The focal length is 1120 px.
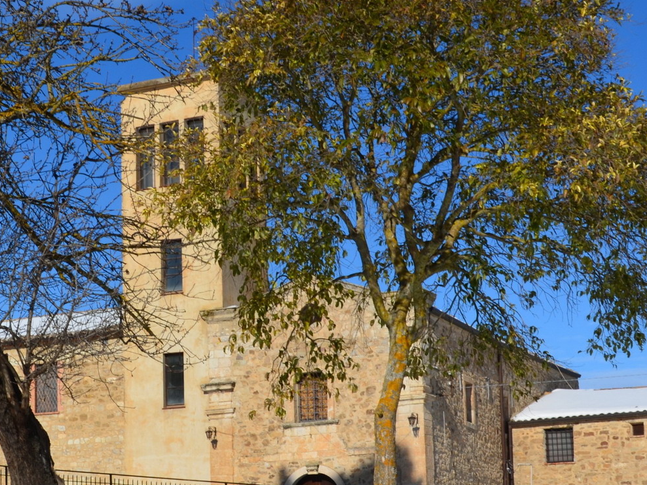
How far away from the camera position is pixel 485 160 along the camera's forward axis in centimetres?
1173

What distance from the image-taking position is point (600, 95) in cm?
1198

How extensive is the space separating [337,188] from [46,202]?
3148 mm

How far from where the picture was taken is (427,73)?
11.1m

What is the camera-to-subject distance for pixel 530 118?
1171 cm

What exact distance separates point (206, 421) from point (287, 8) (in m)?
18.8

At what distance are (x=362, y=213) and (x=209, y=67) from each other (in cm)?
232

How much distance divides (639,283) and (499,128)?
90.6 inches

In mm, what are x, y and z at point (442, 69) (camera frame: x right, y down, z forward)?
(1124, -1659, 11122)

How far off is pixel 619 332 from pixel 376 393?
16122 mm

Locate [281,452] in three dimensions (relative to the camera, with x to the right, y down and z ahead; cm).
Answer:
(-107, 540, 2861)

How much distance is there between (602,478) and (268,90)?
2552cm

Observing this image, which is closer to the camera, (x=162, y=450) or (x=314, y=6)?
(x=314, y=6)

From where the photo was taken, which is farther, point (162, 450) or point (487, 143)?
point (162, 450)

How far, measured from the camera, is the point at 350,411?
28.1m

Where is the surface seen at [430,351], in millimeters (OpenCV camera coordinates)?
(1108, 1146, 11860)

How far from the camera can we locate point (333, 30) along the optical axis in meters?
11.6

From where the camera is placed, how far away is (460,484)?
98.0 ft

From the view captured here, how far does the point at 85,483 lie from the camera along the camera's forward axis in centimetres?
2962

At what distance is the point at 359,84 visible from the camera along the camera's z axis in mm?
11792
